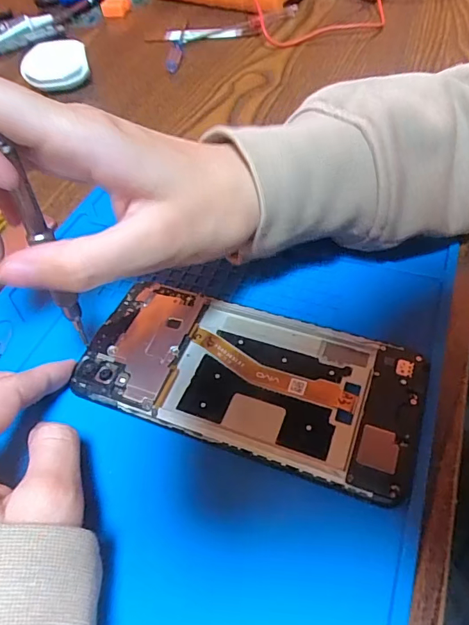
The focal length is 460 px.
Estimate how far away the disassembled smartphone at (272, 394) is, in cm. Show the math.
Edges: (96, 331), (418, 448)
Actual span across the view ≈ 15.4 cm
Span in the image = √((418 − 96)² + (448 − 331)²) = 343 px
Distance = focal length × actual span ÷ span in the image = 460 × 15.4 ÷ 343 = 20.7 cm
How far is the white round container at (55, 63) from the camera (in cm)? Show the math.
Edges: (19, 66), (89, 66)
Actual span across the view ≈ 6.3 cm
Span in the image = 89 − 19 = 70 px
Distance = focal length × actual span ÷ span in the image = 460 × 6.3 ÷ 70 = 41.4 cm
